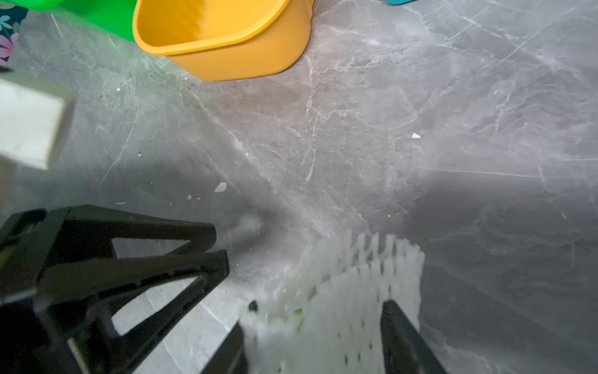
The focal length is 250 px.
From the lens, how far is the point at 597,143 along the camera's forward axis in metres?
0.146

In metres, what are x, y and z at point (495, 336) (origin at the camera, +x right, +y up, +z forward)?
(0.119, -0.084, 0.150)

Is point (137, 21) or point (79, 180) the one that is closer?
point (137, 21)

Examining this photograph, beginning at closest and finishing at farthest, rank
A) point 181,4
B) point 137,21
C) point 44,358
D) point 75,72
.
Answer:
point 44,358 < point 137,21 < point 181,4 < point 75,72

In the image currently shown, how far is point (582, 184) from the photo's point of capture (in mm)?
146

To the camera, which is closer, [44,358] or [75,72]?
[44,358]

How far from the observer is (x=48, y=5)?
0.796 ft

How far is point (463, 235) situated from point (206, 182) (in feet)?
0.721

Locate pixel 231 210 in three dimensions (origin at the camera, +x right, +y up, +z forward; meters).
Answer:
(-0.059, -0.019, 0.233)

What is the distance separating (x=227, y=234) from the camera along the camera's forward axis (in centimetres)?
23.0

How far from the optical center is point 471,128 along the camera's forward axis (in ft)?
0.571

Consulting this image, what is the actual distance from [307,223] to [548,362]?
162mm

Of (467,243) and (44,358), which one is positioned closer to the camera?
(44,358)

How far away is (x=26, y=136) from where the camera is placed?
101 mm

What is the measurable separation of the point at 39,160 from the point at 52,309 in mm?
55

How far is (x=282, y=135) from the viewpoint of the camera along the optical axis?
23.0 centimetres

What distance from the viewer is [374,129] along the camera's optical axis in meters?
0.199

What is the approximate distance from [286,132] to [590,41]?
22.9cm

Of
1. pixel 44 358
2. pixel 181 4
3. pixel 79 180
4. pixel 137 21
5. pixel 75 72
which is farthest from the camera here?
pixel 75 72

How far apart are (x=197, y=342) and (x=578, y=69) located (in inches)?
13.45

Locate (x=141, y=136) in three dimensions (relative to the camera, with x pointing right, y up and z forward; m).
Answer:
(-0.179, 0.055, 0.297)

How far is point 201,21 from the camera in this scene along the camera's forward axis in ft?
0.948

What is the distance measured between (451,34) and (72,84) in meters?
0.482
